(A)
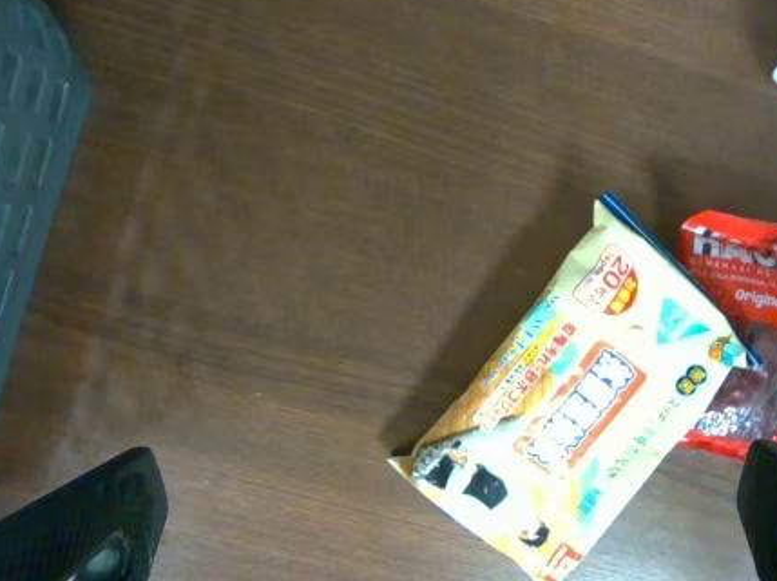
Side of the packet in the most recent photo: right.
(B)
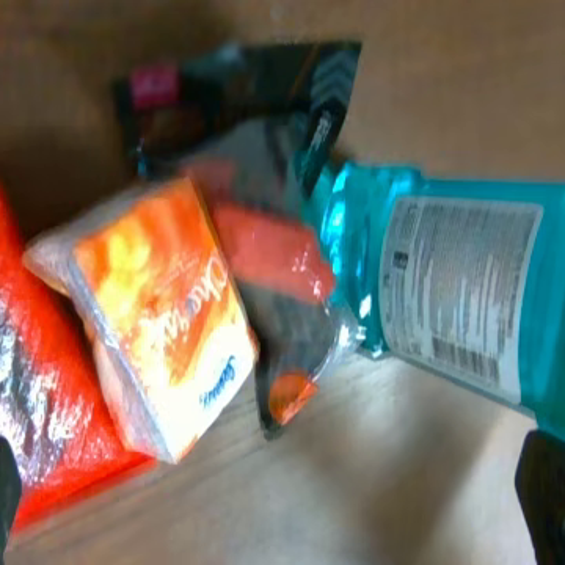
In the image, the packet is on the left.
